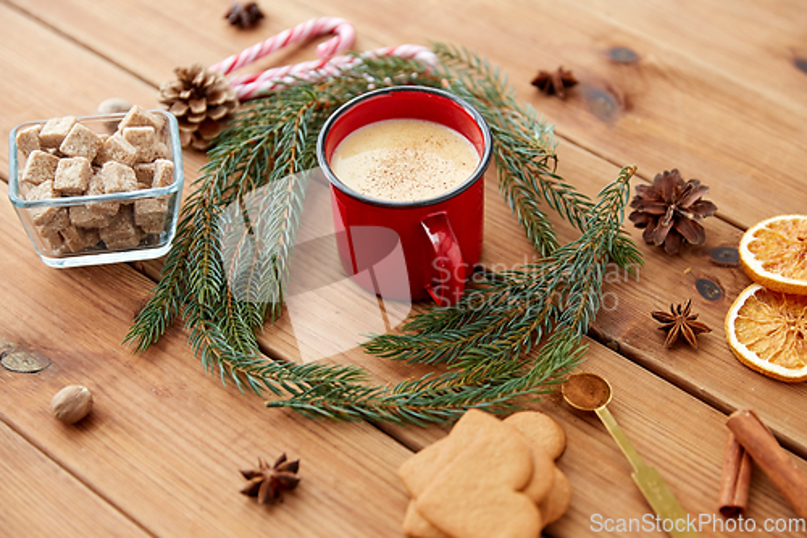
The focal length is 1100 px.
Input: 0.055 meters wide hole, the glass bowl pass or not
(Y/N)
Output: N
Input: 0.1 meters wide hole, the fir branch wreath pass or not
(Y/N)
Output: N
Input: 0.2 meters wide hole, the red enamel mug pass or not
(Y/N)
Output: Y
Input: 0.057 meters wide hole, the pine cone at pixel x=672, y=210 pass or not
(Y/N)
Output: Y
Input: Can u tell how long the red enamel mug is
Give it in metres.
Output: 0.106
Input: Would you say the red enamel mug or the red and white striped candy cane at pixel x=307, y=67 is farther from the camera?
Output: red and white striped candy cane
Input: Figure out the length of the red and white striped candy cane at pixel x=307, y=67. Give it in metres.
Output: 0.131
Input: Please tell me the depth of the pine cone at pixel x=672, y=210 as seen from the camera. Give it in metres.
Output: 0.582
